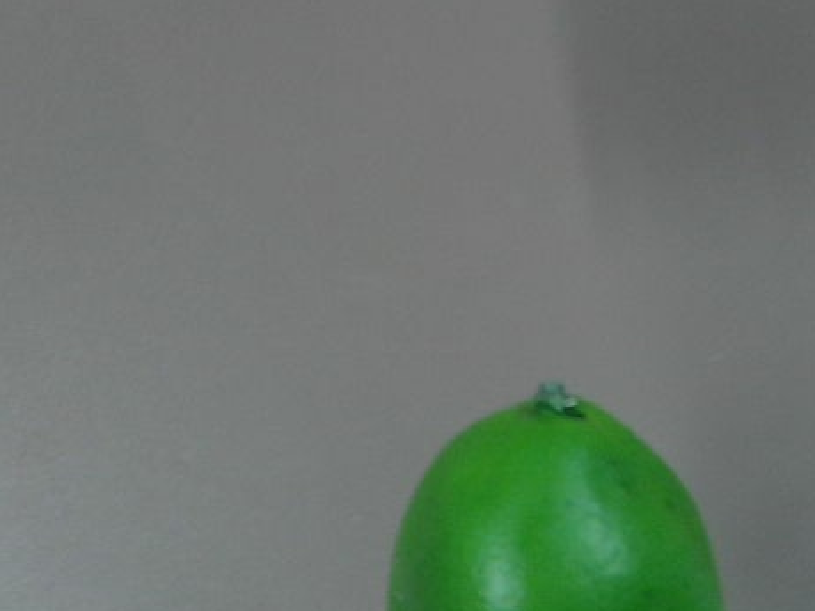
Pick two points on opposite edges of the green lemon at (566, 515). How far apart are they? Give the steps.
Real size: about 4.5 cm
Edge pixels: (405, 515), (698, 515)
Apparent size = 698 - 405 = 293 px
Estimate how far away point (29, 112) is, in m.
0.216
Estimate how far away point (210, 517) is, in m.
0.243
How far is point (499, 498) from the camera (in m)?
0.117
